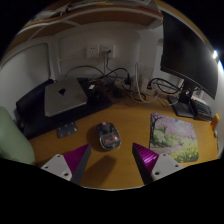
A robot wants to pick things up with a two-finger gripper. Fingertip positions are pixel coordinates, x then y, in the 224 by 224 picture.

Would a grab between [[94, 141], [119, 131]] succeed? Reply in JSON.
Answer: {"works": true}

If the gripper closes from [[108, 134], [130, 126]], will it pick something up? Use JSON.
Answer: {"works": false, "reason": "finger_hits_object"}

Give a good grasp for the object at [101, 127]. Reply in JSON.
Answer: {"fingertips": [[95, 141], [119, 132]]}

